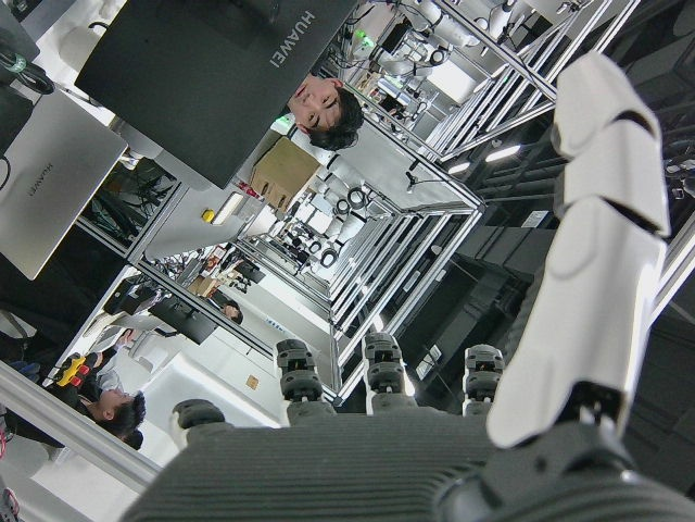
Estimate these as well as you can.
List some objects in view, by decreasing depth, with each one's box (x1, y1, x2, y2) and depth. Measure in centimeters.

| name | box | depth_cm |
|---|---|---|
| silver Huawei laptop | [0, 91, 127, 279] | 94.3 |
| black Huawei monitor | [76, 0, 357, 188] | 82.7 |

